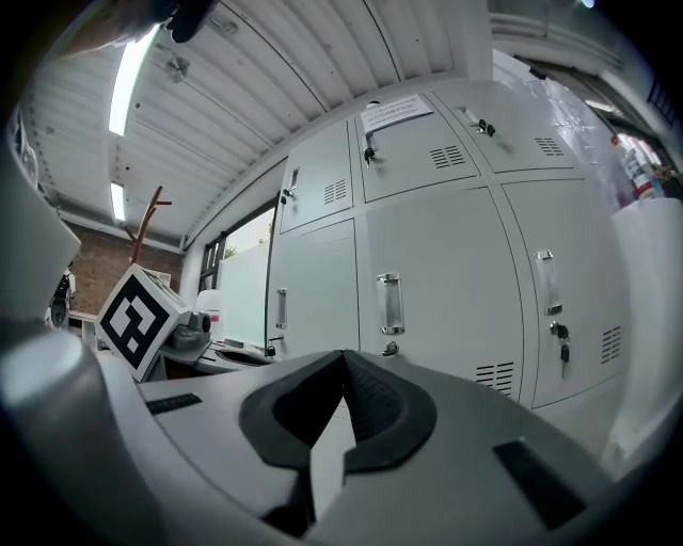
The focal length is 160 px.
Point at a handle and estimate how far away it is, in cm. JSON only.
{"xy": [392, 304], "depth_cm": 28.2}
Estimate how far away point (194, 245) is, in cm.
270.5
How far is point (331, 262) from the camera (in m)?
0.367
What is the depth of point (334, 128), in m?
0.492
